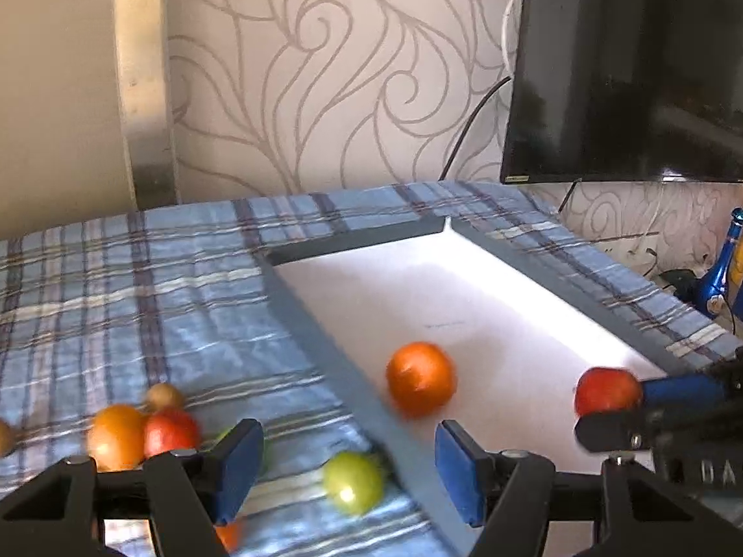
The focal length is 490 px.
Based on the photo, is the green fruit located at 352,476 narrow enough to grip with fingers that open to 10 mm? Write 1 for yes and 0 for no.

0

When the green fruit located at 352,476 is moved to the plaid cloth located at 39,330, does it go right or left in the photo?

left

in terms of distance from the camera, is the green fruit located at 352,476 farther or closer than the plaid cloth located at 39,330?

closer

Moving the large orange located at 421,371 toward the plaid cloth located at 39,330: is that a move to the left or to the right in this view?

left

In screen terms, is the green fruit located at 352,476 up or down from the plaid cloth located at 39,330?

down

